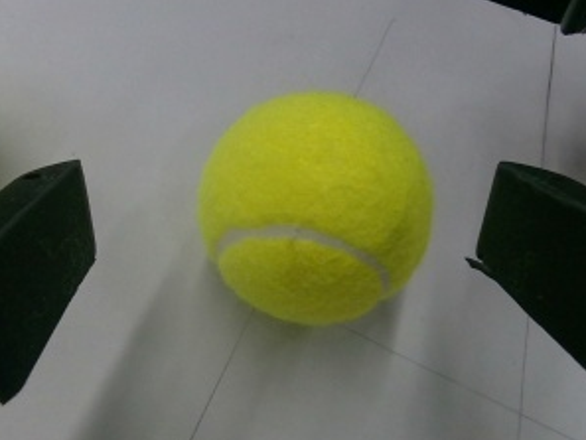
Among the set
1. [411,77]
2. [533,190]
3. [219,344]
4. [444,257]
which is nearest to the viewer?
[533,190]

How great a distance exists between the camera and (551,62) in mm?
262

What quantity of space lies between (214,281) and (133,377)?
0.130 ft

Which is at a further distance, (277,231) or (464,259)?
(464,259)

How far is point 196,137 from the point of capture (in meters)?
0.177

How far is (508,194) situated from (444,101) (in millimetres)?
166

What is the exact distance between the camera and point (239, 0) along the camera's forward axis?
0.235 metres

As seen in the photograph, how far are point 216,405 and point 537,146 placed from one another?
0.635ft

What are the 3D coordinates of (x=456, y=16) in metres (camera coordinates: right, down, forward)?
(0.099, -0.124, 0.268)

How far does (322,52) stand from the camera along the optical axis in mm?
225

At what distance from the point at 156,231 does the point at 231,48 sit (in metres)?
0.111

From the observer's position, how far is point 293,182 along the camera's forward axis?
9.8 cm

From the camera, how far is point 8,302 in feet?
0.204

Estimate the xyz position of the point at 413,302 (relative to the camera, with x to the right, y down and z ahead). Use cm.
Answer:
(4.3, 3.0, 15.8)

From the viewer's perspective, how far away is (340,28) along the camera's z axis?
0.240 m

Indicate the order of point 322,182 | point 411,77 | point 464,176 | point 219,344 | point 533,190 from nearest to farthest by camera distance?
point 533,190 < point 322,182 < point 219,344 < point 464,176 < point 411,77

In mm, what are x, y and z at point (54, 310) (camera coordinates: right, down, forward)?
(-44, 17, 75)

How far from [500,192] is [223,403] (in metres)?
0.096

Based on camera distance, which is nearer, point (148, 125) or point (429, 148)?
point (148, 125)

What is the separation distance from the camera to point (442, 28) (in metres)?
0.259

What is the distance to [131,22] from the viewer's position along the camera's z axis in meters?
0.207

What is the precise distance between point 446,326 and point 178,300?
0.094 m

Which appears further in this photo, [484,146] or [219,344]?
[484,146]
